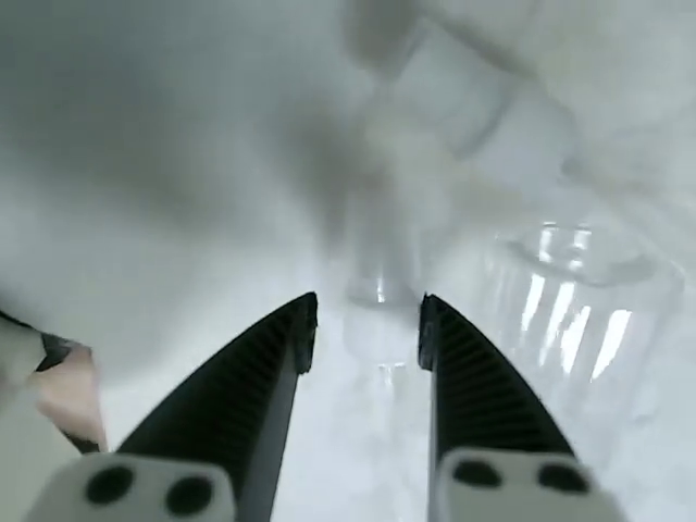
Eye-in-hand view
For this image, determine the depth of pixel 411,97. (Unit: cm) 13.3cm
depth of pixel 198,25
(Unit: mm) 121mm
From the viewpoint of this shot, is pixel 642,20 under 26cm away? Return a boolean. True
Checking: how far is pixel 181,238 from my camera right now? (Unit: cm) 14.7cm
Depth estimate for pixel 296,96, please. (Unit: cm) 12.9cm
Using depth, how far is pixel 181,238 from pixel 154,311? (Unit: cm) 3.0cm
